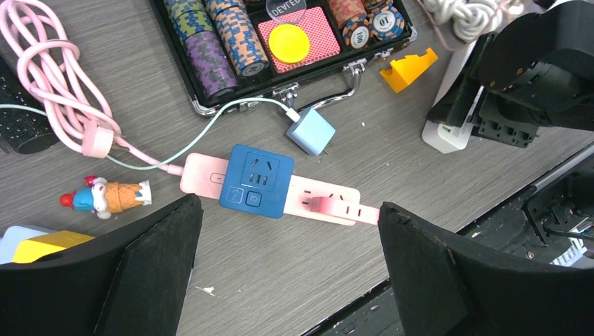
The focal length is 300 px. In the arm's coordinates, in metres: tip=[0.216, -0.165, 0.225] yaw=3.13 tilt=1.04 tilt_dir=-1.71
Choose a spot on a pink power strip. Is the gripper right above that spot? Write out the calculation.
Pink power strip: pixel (204, 169)
Spot straight below the gripper: (261, 210)
Error right in the picture ≈ -0.056 m
Error up in the picture ≈ 0.044 m
Picture right, in the arm's axes = (cos(yaw), sin(yaw)) = (cos(3.13), sin(3.13)) = (-1.000, 0.012)
Picture up, in the arm's axes = (-sin(yaw), cos(yaw)) = (-0.012, -1.000)
Move = error right * picture right + error up * picture up = -0.056 * (-1.000, 0.012) + 0.044 * (-0.012, -1.000) = (0.055, -0.045) m
Target = tip + move = (0.216, -0.165) + (0.055, -0.045) = (0.271, -0.210) m
Distance to move = sqrt(0.055^2 + (-0.045)^2) = 0.071 m
Lined up (within 0.02 m)? 0.071 >= 0.02, so no
